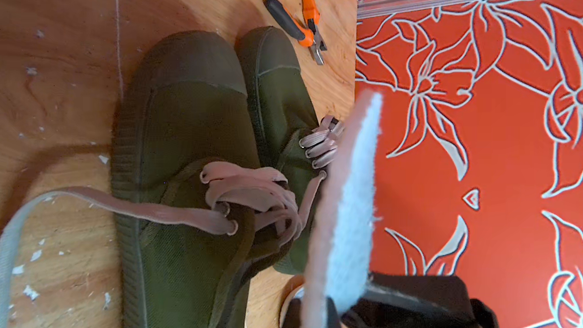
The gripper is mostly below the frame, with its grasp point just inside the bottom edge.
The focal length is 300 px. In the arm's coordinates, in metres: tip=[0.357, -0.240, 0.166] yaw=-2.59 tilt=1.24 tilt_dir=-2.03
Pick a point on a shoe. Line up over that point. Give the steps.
Shoe: pixel (295, 143)
Spot straight below the gripper: (38, 258)
Error right in the image ≈ 0.173 m
Error up in the image ≈ 0.063 m
Image right, in the arm's axes = (cos(yaw), sin(yaw)) = (cos(-2.59), sin(-2.59)) = (-0.852, -0.524)
Image up, in the arm's axes = (-sin(yaw), cos(yaw)) = (0.524, -0.852)
Move = error right * image right + error up * image up = 0.173 * (-0.852, -0.524) + 0.063 * (0.524, -0.852) = (-0.114, -0.144) m
New position = tip + move = (0.357, -0.240) + (-0.114, -0.144) = (0.243, -0.384) m
Distance to move = sqrt((-0.114)^2 + (-0.144)^2) = 0.184 m
Lined up to begin with (within 0.02 m)? 0.184 >= 0.02, so no
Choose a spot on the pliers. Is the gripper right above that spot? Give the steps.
Pliers: pixel (307, 35)
Spot straight below the gripper: (38, 258)
Error right in the image ≈ 0.282 m
Error up in the image ≈ 0.210 m
Image right, in the arm's axes = (cos(yaw), sin(yaw)) = (cos(-2.59), sin(-2.59)) = (-0.852, -0.524)
Image up, in the arm's axes = (-sin(yaw), cos(yaw)) = (0.524, -0.852)
Move = error right * image right + error up * image up = 0.282 * (-0.852, -0.524) + 0.210 * (0.524, -0.852) = (-0.130, -0.327) m
New position = tip + move = (0.357, -0.240) + (-0.130, -0.327) = (0.227, -0.567) m
Distance to move = sqrt((-0.130)^2 + (-0.327)^2) = 0.352 m
Lined up (within 0.02 m)? 0.352 >= 0.02, so no
